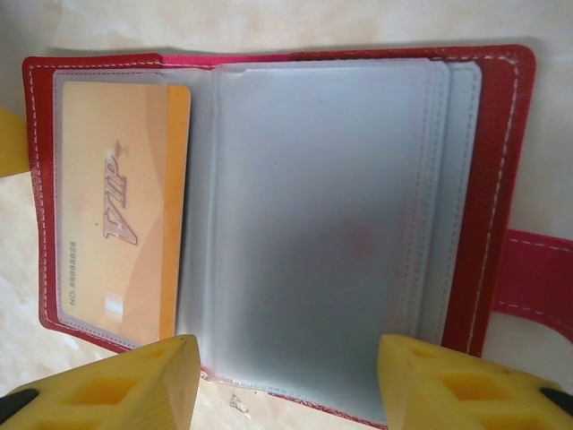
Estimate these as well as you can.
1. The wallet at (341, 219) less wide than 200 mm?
Yes
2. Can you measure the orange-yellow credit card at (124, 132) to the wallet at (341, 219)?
75 mm or so.
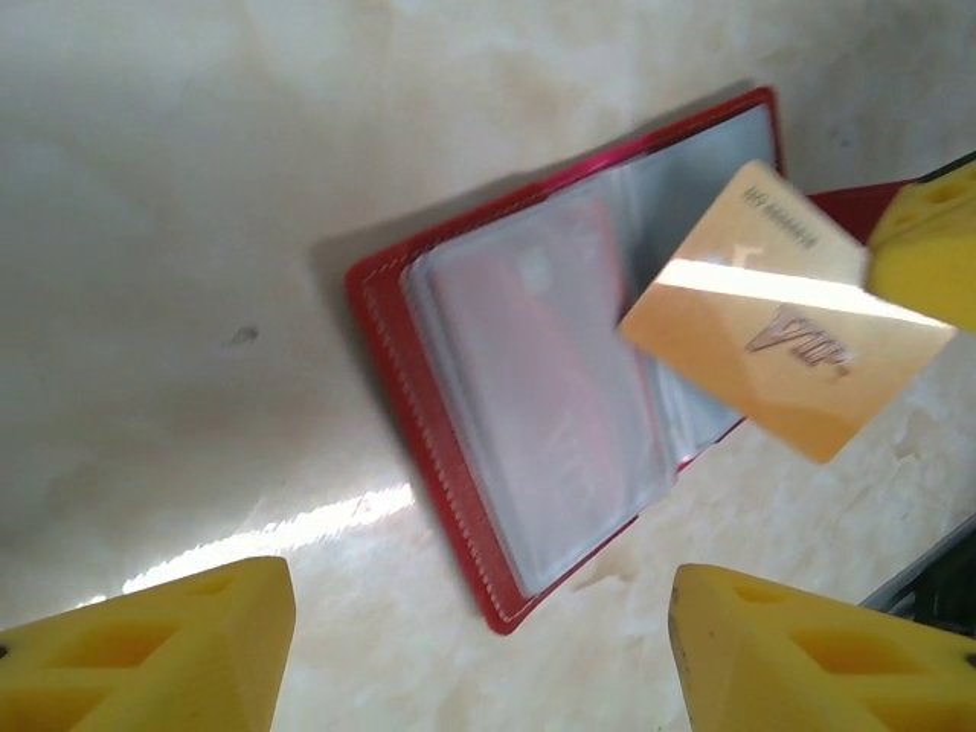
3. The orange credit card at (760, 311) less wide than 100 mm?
Yes
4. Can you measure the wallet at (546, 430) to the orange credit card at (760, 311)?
65 mm or so.
